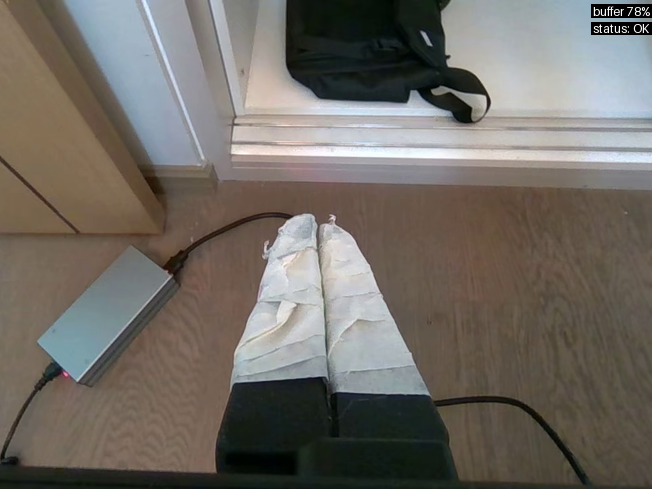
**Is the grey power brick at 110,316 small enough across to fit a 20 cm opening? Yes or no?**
yes

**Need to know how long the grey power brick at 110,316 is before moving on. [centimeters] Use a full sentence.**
The overall length of the grey power brick at 110,316 works out to 21.8 cm.

